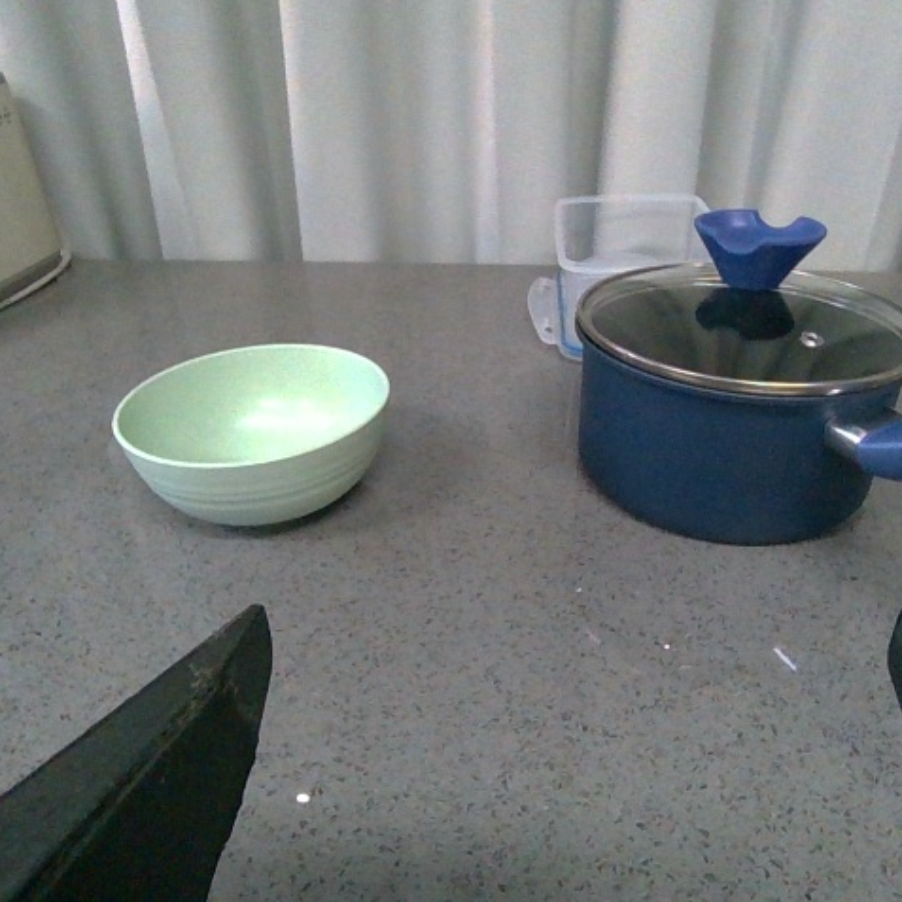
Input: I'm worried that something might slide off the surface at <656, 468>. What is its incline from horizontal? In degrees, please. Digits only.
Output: 86
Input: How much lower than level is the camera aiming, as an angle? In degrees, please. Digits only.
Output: 30
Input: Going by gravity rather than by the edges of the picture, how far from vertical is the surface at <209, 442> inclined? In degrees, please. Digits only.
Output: 40
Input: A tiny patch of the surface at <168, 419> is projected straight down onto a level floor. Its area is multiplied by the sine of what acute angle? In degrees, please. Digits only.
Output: 22
